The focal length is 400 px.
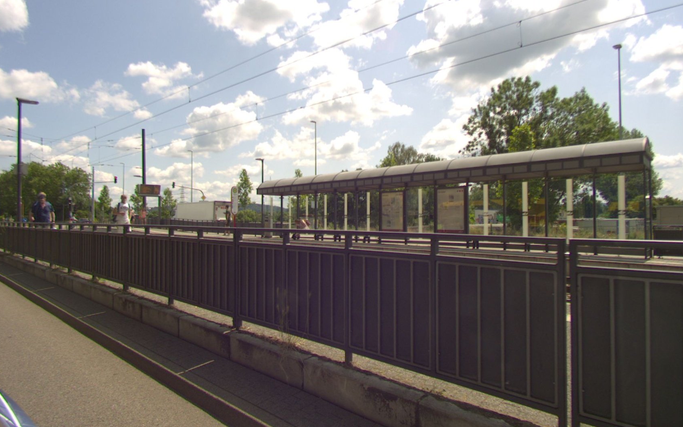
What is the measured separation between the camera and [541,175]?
13803mm

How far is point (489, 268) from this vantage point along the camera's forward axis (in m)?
11.8

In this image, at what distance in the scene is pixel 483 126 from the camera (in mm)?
45112

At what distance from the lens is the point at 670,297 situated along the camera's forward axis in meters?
8.21

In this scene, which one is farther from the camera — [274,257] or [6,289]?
[274,257]

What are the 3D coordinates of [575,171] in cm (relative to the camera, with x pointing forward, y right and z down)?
(1328, 755, -133)

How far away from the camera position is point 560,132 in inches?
1773

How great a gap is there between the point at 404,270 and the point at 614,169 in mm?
7104

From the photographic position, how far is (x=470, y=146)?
160 ft

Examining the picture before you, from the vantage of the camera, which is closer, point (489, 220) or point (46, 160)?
point (489, 220)

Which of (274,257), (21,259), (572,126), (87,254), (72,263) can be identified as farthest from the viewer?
(572,126)

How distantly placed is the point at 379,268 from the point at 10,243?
1101 centimetres

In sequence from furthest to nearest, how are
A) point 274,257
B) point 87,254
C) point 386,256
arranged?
point 274,257 > point 386,256 > point 87,254

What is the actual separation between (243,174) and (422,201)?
44236 millimetres

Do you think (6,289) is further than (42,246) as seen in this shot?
No

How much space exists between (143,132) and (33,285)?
98.3ft

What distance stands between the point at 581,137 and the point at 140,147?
131 ft

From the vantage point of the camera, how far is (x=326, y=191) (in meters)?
20.7

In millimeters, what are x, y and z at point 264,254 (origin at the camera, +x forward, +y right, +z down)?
(17266, -3321, 1724)

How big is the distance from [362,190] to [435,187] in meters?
3.88

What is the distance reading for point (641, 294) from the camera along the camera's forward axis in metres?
8.60

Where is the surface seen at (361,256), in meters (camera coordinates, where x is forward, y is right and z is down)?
(14.87, 0.73, 1.53)

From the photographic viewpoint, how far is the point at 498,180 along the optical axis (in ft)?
48.8
